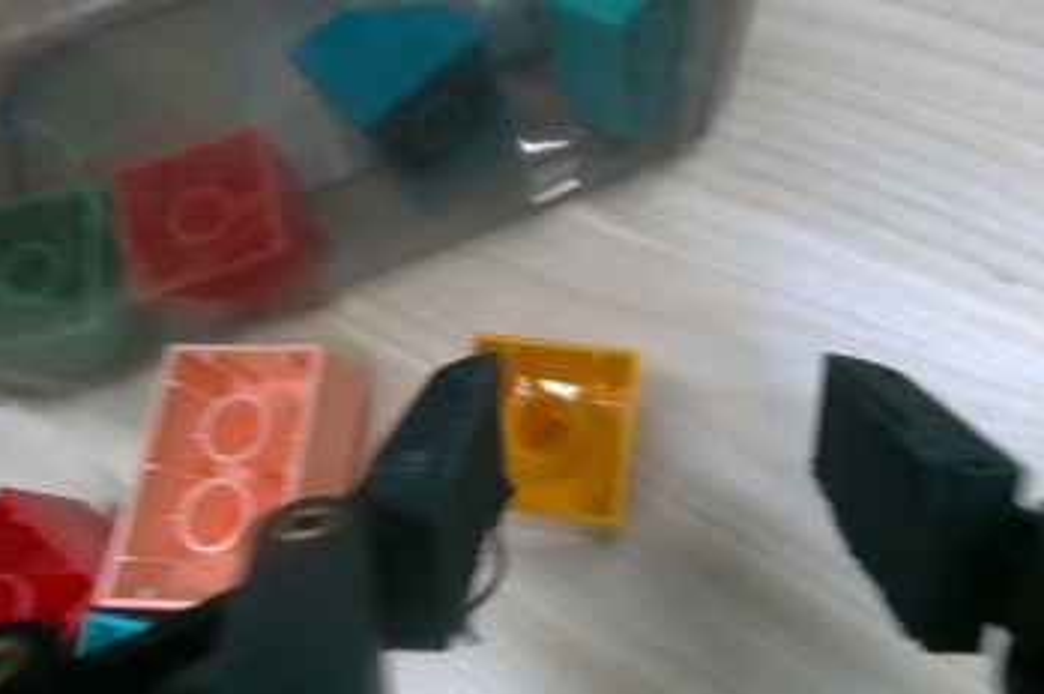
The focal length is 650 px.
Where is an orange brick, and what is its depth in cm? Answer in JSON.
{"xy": [569, 435], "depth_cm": 12.4}
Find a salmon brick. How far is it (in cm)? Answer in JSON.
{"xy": [225, 462], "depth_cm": 12.0}
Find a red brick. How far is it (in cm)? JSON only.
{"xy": [22, 551], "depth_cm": 12.0}
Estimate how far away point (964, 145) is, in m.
0.157
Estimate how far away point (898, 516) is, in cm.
7.4
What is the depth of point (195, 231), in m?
0.127
